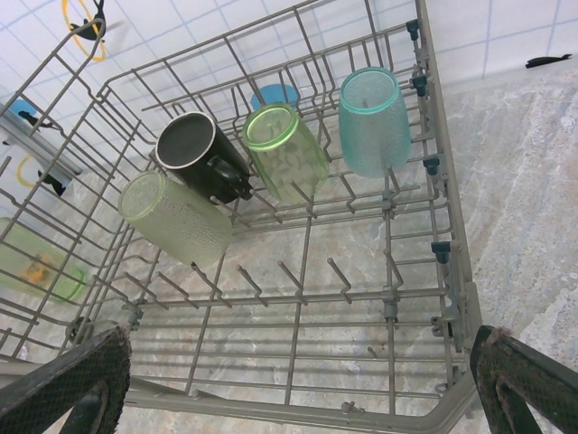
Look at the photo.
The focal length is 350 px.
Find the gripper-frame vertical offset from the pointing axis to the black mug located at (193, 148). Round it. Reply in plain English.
The gripper should go 3 cm down.
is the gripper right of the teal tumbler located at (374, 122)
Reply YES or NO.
NO
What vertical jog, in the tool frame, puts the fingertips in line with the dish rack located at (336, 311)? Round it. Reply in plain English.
The gripper should go 17 cm down.
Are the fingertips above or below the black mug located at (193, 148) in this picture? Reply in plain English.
The fingertips appear below the black mug located at (193, 148) in the picture.
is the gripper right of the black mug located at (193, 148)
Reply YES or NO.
YES
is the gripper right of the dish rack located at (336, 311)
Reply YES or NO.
NO
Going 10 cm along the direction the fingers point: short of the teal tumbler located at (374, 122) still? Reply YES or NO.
YES
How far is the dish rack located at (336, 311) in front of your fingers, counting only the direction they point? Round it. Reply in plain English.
The dish rack located at (336, 311): 22 cm.
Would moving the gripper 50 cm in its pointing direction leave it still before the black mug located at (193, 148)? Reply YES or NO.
NO
